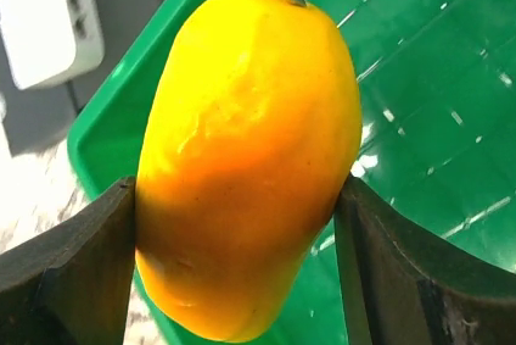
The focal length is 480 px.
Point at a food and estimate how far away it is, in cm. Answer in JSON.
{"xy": [252, 140], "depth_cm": 11.0}
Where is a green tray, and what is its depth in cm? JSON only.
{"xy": [498, 37], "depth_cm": 19.9}
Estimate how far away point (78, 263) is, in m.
0.085
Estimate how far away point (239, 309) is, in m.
0.137
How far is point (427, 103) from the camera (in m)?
0.218
